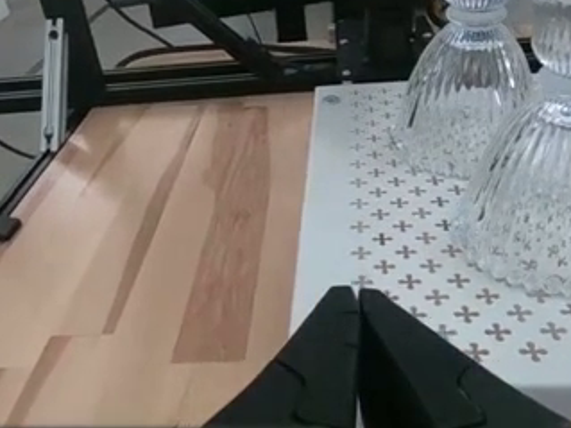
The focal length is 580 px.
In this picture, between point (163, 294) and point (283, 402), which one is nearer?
point (283, 402)

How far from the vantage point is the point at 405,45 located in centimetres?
62.6

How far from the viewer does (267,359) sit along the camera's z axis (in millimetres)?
341

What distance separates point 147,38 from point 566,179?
2.426ft

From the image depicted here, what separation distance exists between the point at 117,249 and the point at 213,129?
7.80 inches

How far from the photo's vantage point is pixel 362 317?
88mm

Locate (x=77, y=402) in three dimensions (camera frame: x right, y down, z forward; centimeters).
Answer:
(-11.7, 10.6, 32.9)

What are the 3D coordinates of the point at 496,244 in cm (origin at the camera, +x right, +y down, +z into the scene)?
(6.9, 1.0, 18.6)

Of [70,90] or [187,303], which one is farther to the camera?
[70,90]

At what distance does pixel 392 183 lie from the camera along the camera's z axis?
243 mm

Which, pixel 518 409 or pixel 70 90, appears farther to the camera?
pixel 70 90

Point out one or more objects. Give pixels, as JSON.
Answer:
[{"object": "glass holders", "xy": [570, 138]}]

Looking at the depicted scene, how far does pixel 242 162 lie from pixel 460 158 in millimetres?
314

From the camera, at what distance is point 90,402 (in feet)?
1.08

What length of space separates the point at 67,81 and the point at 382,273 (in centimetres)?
54.0

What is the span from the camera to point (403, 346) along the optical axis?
3.03 inches

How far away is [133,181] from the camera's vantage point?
0.53 m

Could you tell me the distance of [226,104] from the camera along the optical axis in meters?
0.65
